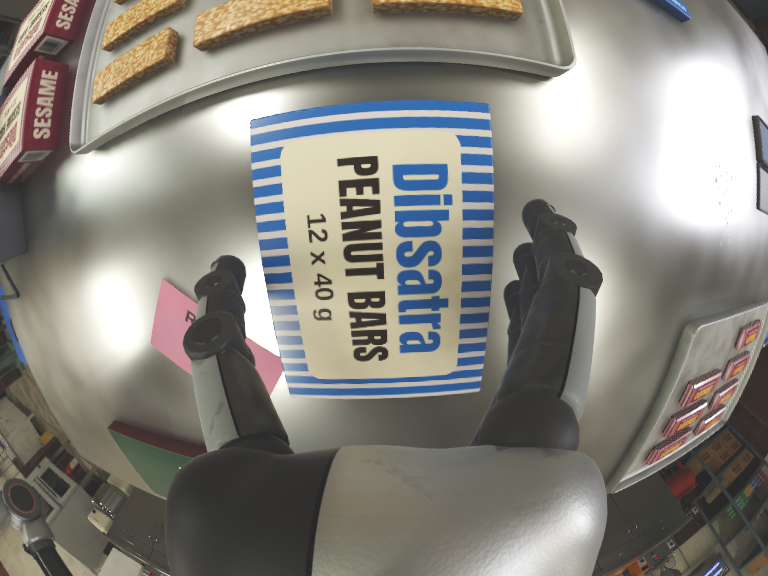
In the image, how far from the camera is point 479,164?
115 mm

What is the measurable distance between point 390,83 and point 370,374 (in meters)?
0.173

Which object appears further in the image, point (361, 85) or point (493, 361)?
point (493, 361)

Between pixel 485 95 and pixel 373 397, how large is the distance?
197mm

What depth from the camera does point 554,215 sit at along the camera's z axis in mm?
99

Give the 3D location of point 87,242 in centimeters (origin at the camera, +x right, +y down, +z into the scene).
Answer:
(-29.8, -4.6, 17.9)

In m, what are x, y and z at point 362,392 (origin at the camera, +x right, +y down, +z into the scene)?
(-0.012, 0.058, 0.152)

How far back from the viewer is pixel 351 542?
2.2 cm

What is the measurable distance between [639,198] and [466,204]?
0.183 m

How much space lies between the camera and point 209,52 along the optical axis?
13.3cm

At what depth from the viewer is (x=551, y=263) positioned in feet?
0.235

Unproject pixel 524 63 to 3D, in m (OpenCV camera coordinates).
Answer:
(0.086, -0.138, 0.126)

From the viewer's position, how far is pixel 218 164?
164 mm

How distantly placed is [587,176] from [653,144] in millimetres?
94

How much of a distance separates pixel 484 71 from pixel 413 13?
0.062 metres

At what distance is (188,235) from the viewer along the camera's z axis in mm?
180

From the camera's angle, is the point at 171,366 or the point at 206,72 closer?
the point at 206,72

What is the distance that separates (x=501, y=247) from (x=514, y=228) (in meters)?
0.016

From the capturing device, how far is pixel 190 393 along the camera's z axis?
0.746 feet

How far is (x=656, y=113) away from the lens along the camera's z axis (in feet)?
0.453

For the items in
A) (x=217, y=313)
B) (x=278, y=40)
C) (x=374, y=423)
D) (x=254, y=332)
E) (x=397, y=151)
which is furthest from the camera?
(x=374, y=423)

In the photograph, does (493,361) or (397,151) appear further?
(493,361)

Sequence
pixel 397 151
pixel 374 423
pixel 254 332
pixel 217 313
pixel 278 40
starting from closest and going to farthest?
pixel 217 313
pixel 397 151
pixel 278 40
pixel 254 332
pixel 374 423
